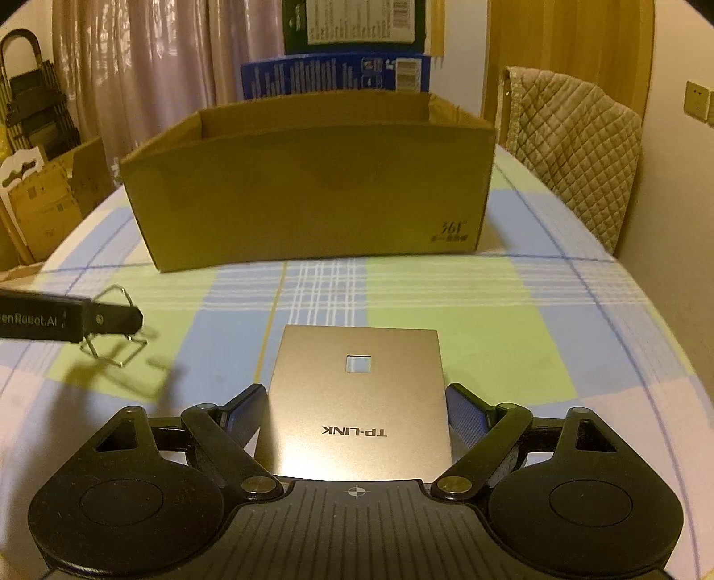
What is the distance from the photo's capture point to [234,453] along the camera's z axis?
0.225 ft

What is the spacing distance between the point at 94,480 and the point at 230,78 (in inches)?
61.62

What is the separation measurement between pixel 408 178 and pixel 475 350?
0.487ft

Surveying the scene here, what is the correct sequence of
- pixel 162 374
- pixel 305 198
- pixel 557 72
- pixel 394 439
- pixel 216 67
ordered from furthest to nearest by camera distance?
pixel 216 67, pixel 557 72, pixel 305 198, pixel 162 374, pixel 394 439

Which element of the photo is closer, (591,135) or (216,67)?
(591,135)

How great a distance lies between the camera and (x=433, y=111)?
37.7 centimetres

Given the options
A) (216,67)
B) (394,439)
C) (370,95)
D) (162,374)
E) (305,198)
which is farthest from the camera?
(216,67)

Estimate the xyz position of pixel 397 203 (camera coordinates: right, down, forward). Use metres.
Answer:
(0.036, -0.091, 0.279)

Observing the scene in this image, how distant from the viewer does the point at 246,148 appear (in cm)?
23.2

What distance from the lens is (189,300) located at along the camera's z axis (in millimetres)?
280

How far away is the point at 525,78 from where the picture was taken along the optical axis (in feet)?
1.607

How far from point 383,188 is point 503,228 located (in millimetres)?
177

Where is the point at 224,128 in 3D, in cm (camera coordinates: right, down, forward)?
(-18.6, -25.4, 39.6)

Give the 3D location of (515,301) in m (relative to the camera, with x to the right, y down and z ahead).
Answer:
(0.138, -0.006, 0.268)

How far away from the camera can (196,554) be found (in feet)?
0.120

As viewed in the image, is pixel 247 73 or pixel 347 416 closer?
pixel 347 416

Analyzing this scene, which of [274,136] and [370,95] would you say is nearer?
[274,136]

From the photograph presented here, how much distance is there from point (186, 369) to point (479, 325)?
8.88 inches

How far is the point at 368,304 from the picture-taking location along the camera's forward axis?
27.0cm

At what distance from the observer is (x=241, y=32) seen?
99.2 cm

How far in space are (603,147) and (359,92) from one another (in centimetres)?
61.4

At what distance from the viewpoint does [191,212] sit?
26.8 cm

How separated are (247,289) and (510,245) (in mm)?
272
